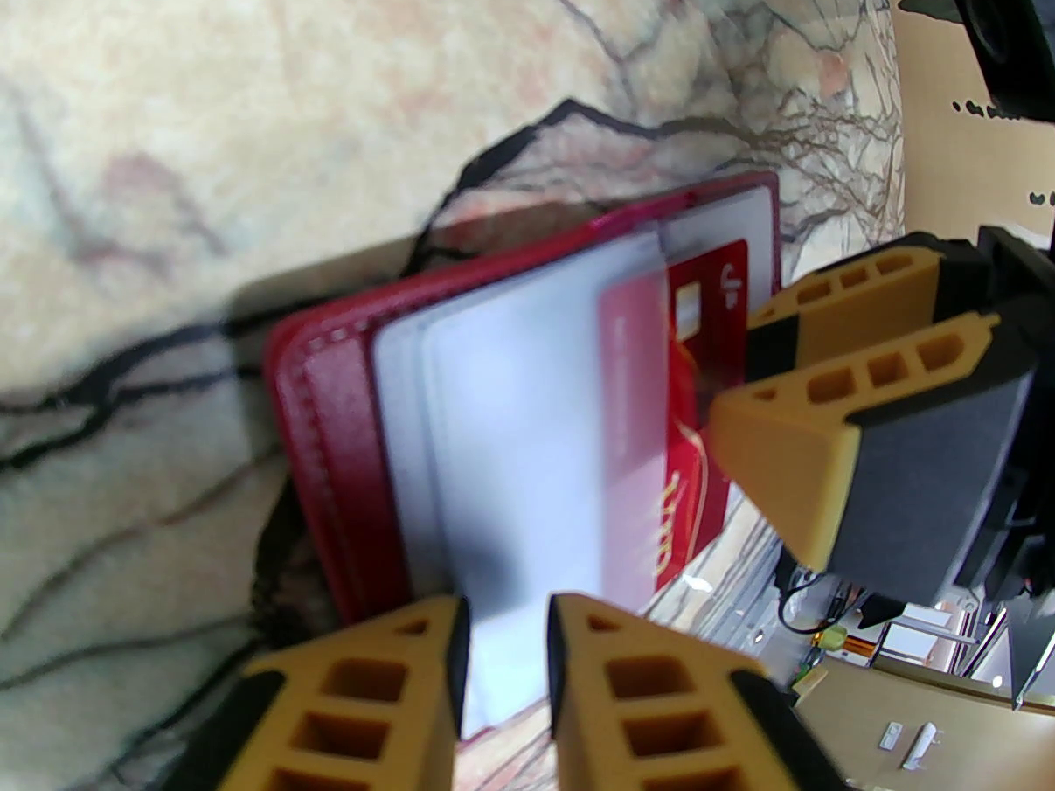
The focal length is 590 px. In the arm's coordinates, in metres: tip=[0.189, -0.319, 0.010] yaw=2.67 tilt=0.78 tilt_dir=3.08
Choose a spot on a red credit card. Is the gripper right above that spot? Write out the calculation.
Red credit card: at (709, 286)
Spot straight below the gripper: (476, 594)
Gap right in the picture ≈ 0.064 m
Gap up in the picture ≈ 0.048 m
Picture right, in the arm's axes = (cos(yaw), sin(yaw)) = (cos(2.67), sin(2.67)) = (-0.891, 0.454)
Picture up, in the arm's axes = (-sin(yaw), cos(yaw)) = (-0.454, -0.891)
Move = gap right * picture right + gap up * picture up = 0.064 * (-0.891, 0.454) + 0.048 * (-0.454, -0.891) = (-0.079, -0.014) m
Goal = tip + move = (0.189, -0.319) + (-0.079, -0.014) = (0.110, -0.333) m
Length of the move = sqrt((-0.079)^2 + (-0.014)^2) = 0.080 m
Lined up (within 0.02 m)? 0.080 >= 0.02, so no
